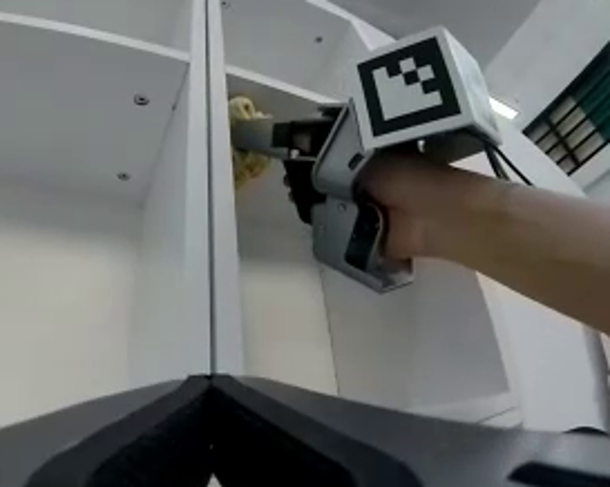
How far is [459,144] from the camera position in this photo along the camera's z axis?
0.225 m

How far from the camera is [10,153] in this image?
0.939 feet

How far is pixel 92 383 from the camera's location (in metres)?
0.306

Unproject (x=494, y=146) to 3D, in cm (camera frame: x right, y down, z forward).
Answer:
(12.2, -5.7, 20.6)

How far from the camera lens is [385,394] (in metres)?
0.405

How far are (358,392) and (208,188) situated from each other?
34.9 centimetres

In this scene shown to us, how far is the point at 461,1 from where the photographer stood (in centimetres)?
373.0

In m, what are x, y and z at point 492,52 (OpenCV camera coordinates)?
(2.599, -2.368, 3.993)

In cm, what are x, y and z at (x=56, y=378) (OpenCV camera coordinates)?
(-25.2, 15.6, 28.5)

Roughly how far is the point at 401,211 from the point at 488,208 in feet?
0.176

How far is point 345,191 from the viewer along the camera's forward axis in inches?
8.25

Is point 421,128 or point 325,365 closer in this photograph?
point 421,128

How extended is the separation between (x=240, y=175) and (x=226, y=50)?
378 millimetres

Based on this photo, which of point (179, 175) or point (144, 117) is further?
point (144, 117)

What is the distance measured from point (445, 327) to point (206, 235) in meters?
0.280

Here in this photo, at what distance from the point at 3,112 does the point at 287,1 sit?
0.468m

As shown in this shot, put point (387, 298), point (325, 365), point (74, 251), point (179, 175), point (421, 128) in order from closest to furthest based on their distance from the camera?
point (421, 128) < point (179, 175) < point (74, 251) < point (387, 298) < point (325, 365)

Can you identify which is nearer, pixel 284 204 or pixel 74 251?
pixel 74 251

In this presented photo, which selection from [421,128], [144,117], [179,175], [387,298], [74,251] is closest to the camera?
[421,128]

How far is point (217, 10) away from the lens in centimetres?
33.3

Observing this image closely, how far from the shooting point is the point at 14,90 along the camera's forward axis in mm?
223

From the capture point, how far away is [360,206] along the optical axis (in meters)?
0.225

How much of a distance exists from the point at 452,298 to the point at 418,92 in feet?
0.791
